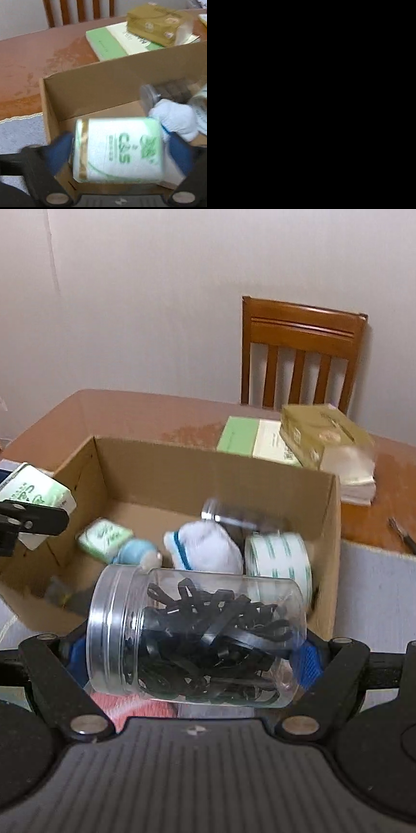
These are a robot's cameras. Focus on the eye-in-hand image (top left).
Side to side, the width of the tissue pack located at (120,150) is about 5.8 cm.
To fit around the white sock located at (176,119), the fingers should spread 4.6 cm.
